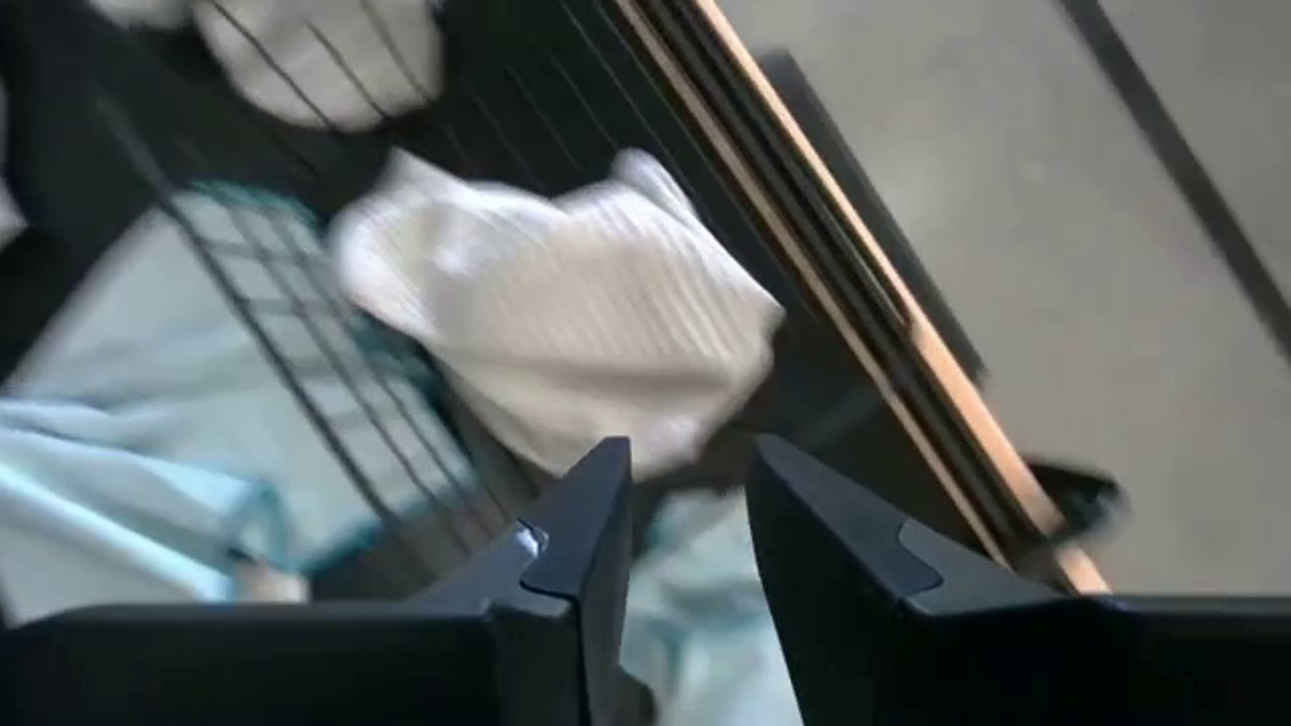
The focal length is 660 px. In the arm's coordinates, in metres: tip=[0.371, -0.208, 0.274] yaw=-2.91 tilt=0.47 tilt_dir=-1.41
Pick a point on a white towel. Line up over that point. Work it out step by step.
White towel: pixel (594, 321)
Spot straight below the gripper: (645, 444)
Error right in the image ~ -0.028 m
Error up in the image ~ 0.062 m
Image right, in the arm's axes = (cos(yaw), sin(yaw)) = (cos(-2.91), sin(-2.91)) = (-0.973, -0.230)
Image up, in the arm's axes = (-sin(yaw), cos(yaw)) = (0.230, -0.973)
Move = error right * image right + error up * image up = -0.028 * (-0.973, -0.230) + 0.062 * (0.230, -0.973) = (0.042, -0.054) m
Goal = tip + move = (0.371, -0.208) + (0.042, -0.054) = (0.413, -0.262) m
Distance to move = sqrt(0.042**2 + (-0.054)**2) = 0.068 m
Lined up to begin with (within 0.02 m)? 0.068 >= 0.02, so no
